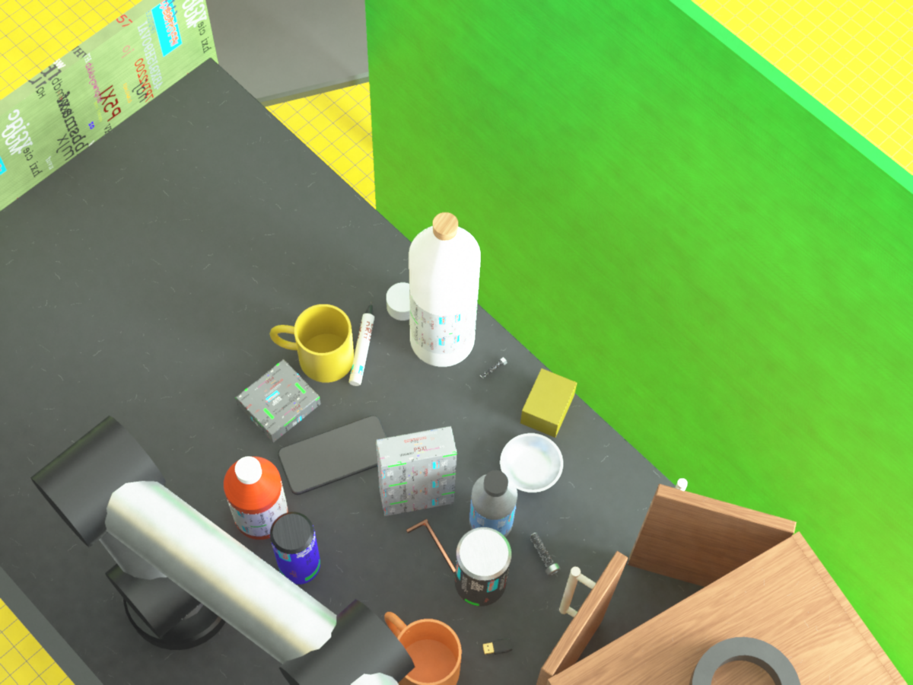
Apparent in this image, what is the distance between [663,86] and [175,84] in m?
0.73

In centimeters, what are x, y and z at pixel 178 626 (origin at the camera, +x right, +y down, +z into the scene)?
(-34.1, 34.9, 185.6)

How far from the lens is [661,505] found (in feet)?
5.65

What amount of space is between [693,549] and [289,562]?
488mm

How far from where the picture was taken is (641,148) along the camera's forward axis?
2.15m

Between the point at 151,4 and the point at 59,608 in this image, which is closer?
the point at 59,608

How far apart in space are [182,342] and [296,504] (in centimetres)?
28.3

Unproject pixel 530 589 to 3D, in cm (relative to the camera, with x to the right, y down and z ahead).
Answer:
(9.4, 31.4, 192.1)

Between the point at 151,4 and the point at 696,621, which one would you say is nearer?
the point at 696,621

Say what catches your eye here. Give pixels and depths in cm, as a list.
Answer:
- bowl (532, 462): 199.1 cm
- can (295, 547): 179.9 cm

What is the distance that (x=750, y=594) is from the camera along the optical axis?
1649mm

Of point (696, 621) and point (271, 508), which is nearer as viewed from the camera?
point (696, 621)

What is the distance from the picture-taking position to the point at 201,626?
185.7cm

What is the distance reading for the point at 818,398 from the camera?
2.24m

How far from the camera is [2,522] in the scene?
1945 millimetres

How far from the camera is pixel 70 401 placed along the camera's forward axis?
201.9 centimetres

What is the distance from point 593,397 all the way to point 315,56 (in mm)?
834

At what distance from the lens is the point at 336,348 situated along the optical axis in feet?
6.75
